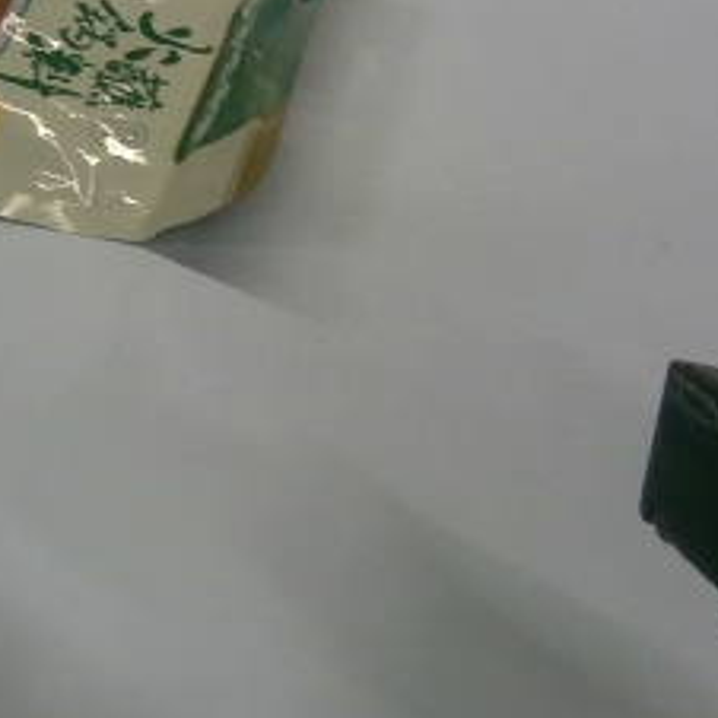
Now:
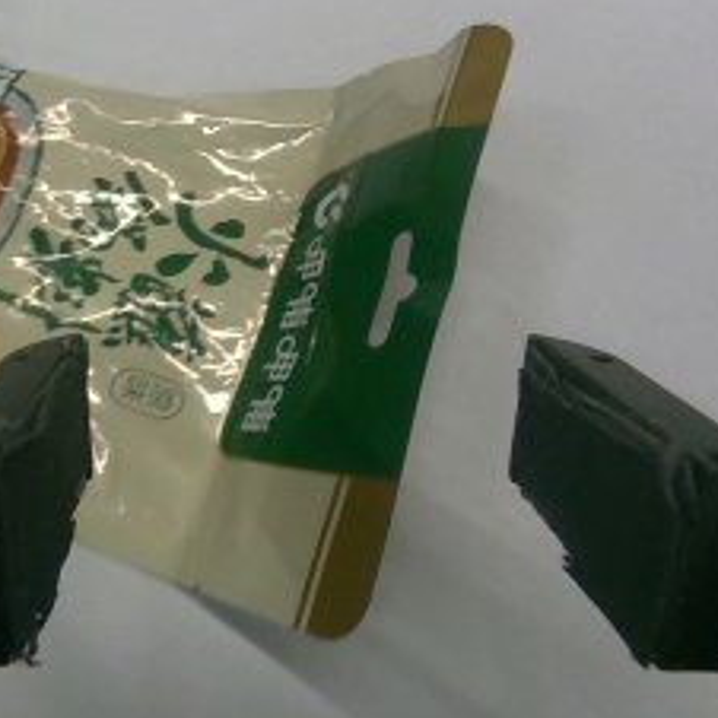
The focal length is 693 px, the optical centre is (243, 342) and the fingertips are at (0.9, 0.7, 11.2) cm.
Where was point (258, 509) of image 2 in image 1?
[201, 166]
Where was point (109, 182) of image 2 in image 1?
[87, 5]
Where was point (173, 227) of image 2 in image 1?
[137, 33]
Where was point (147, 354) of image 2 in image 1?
[120, 110]
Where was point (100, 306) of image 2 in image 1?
[82, 81]
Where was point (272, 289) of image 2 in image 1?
[213, 65]
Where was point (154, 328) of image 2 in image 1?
[124, 93]
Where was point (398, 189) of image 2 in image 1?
out of view
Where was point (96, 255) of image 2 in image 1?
[78, 52]
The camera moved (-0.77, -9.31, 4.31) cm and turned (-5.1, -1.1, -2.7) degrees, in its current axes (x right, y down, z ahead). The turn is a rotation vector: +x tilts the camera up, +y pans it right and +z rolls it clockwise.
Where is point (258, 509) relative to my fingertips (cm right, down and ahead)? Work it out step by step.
Match in image 1: (201, 166)
Lens distortion: small
Without the rotation = (201, 166) rotated by (5.1, 1.1, 2.7) degrees = (223, 97)
Disparity in y = 97 - 509 = -412 px
Pixels from centre = 97 - 342 = -245 px
Depth = (focal length * move down - pixels from centre * move ahead) / disparity = (693 * (-9.31) - (-245) * 4.31) / (-412) = (-6451.83 - (-1055.95)) / (-412) = -5395.88 / (-412) = 13.1 cm
Right of the camera = (x - centre x) * depth / focal length = (258 - 243) * 13.1 / 693 = 0.3 cm
Down from the camera = (y - centre y) * depth / focal length = (509 - 342) * 13.1 / 693 = 3.2 cm
Offset = (right, down, depth) - fingertips = (0.3, 3.2, 13.1) - (0.9, 0.7, 11.2) = (-0.6, 2.5, 1.9) cm
Between the fingers? no
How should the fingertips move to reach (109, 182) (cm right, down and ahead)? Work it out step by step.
Match in image 1: (87, 5)
Lens distortion: small
Without the rotation = (87, 5) rotated by (5.1, 1.1, 2.7) degrees = (112, -81)
Disparity in y = -81 - 182 = -263 px
Pixels from centre = -81 - 342 = -423 px
Depth = (focal length * move down - pixels from centre * move ahead) / disparity = (693 * (-9.31) - (-423) * 4.31) / (-263) = (-6451.83 - (-1823.13)) / (-263) = -4628.7 / (-263) = 17.6 cm
Right of the camera = (x - centre x) * depth / focal length = (109 - 243) * 17.6 / 693 = -3.4 cm
Down from the camera = (y - centre y) * depth / focal length = (182 - 342) * 17.6 / 693 = -4.1 cm
Offset = (right, down, depth) - fingertips = (-3.4, -4.1, 17.6) - (0.9, 0.7, 11.2) = (-4.3, -4.8, 6.4) cm
Between the fingers? no
